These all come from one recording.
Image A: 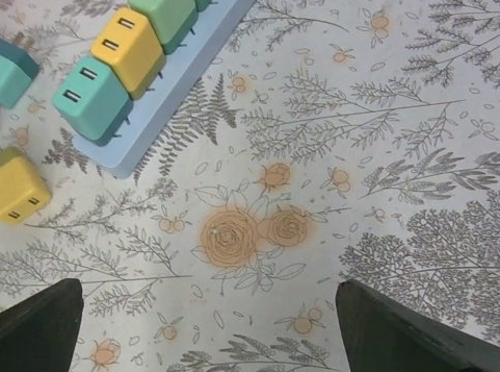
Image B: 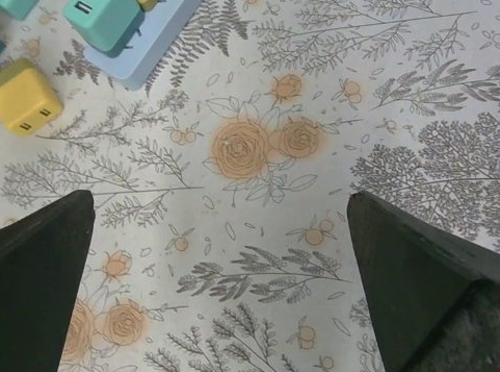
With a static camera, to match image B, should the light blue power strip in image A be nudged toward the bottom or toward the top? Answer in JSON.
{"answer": "toward the top"}
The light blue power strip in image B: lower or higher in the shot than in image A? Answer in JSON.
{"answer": "higher"}
